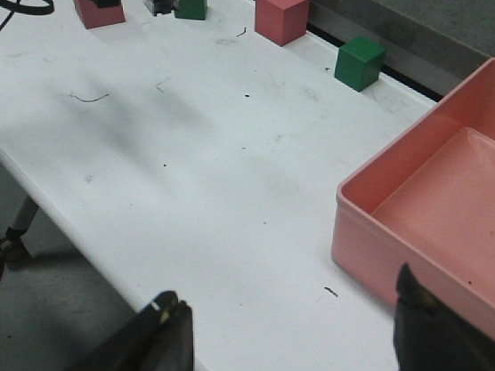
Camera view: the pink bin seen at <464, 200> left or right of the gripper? right
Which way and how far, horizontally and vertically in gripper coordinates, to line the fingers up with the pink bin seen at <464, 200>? right: 20.4 cm; down: 10.8 cm
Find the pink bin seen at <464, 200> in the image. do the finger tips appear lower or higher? lower
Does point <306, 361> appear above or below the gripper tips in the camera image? below
